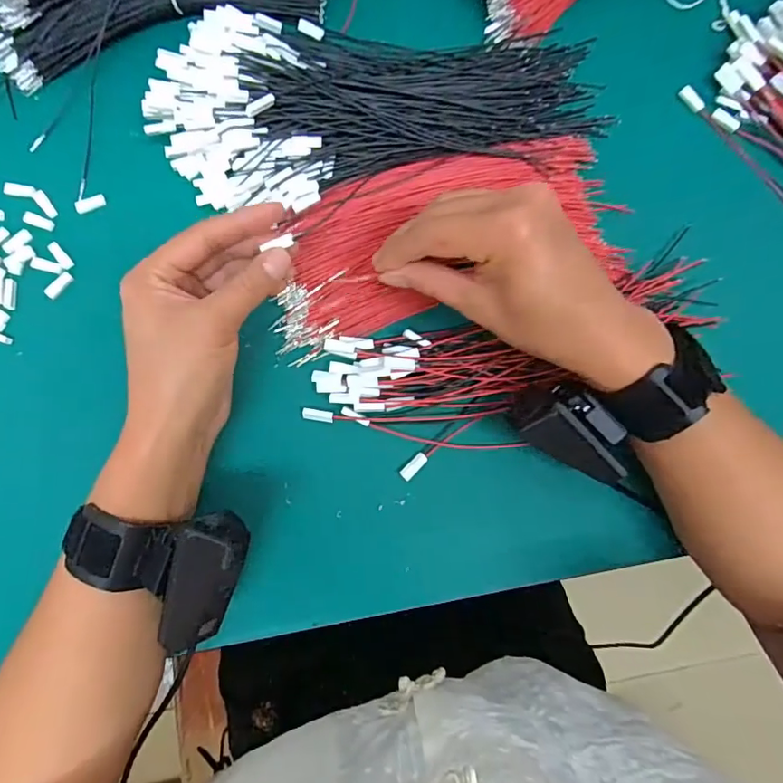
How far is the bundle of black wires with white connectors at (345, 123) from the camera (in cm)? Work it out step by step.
Edges: (142, 120), (607, 120)
Real size ≈ 31.4 cm
Apparent size = 607 - 142 = 465 px
Focal length ≈ 510 px
Distance from the camera = focal length × real size / apparent size = 510 × 31.4 / 465 = 34.4 cm
